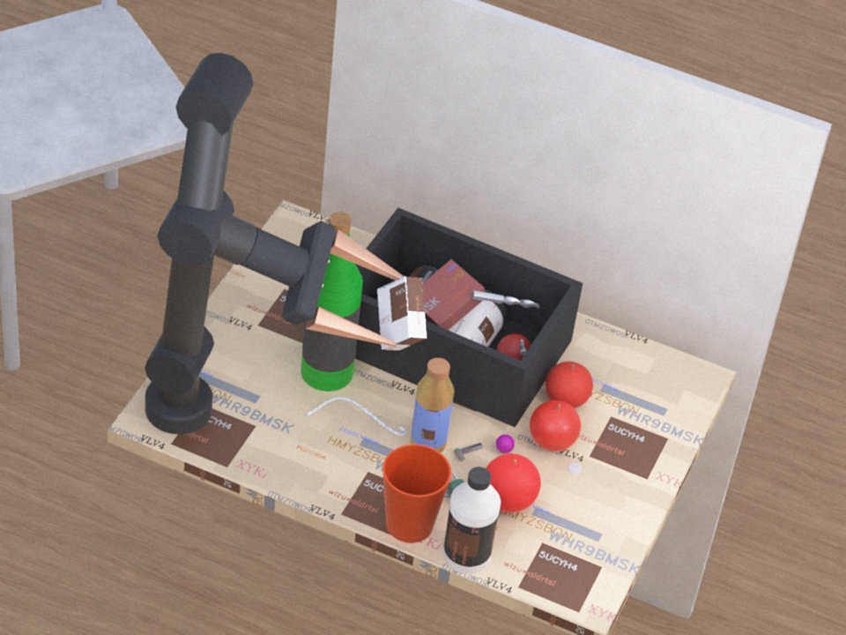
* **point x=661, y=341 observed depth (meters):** 3.62
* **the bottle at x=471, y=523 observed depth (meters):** 2.96
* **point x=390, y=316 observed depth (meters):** 2.92
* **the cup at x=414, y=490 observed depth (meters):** 3.08
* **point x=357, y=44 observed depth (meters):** 3.48
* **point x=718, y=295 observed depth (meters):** 3.50
